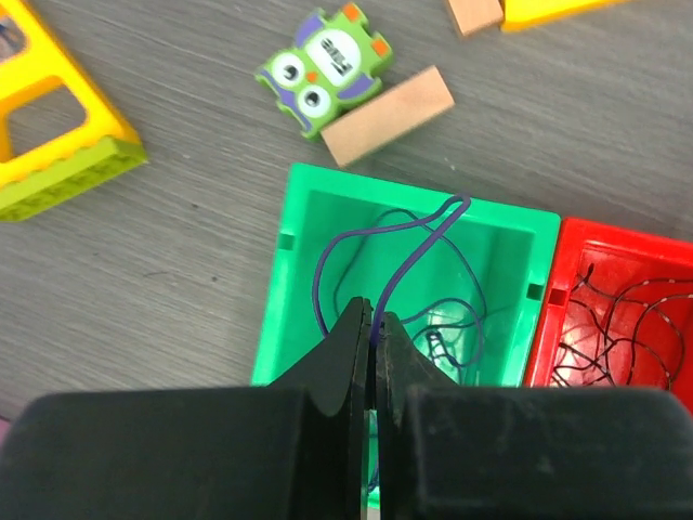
the spot at (206, 79) depth value: 290mm
camera-to-spot at (145, 128) distance: 298mm
the spot at (489, 113) depth value: 269mm
